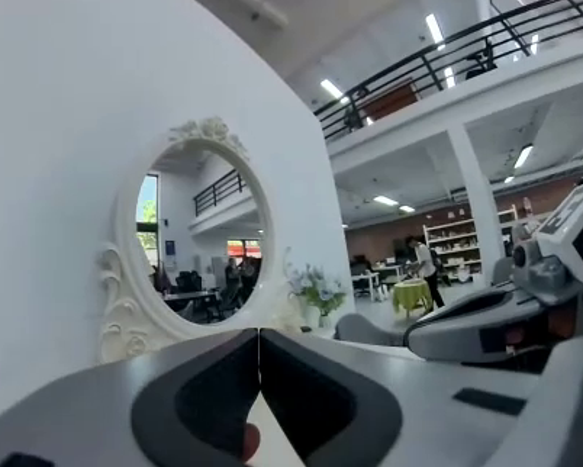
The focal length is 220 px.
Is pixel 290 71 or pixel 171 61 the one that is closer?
pixel 171 61

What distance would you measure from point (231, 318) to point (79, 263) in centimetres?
44.1

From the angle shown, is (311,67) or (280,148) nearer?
(280,148)

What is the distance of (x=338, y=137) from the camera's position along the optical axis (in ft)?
11.877

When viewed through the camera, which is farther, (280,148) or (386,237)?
(386,237)

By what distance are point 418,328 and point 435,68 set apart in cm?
385.4

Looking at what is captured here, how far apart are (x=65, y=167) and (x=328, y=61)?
17.446 feet

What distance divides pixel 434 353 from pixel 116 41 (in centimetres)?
102.6

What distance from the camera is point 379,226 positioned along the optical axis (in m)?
6.596

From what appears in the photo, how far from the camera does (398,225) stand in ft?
21.239

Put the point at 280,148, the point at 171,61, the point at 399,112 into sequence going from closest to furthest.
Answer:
the point at 171,61
the point at 280,148
the point at 399,112

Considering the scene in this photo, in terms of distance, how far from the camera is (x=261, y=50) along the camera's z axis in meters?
4.287

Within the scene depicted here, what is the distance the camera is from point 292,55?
3.950 m

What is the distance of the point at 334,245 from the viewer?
3.864 ft

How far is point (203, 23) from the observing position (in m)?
0.761

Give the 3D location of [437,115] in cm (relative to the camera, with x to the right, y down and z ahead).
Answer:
(181.8, -139.9, 228.0)

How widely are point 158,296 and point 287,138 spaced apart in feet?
2.989

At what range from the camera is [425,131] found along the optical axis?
7.934ft

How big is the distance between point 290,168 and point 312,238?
0.336 m

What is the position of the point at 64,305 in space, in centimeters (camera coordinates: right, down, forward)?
(-47.1, 16.2, 30.6)

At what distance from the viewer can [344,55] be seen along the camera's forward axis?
3.914m

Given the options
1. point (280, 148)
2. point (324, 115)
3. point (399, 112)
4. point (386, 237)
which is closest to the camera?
point (280, 148)

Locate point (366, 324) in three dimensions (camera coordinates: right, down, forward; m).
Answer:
(0.433, 0.514, 1.200)
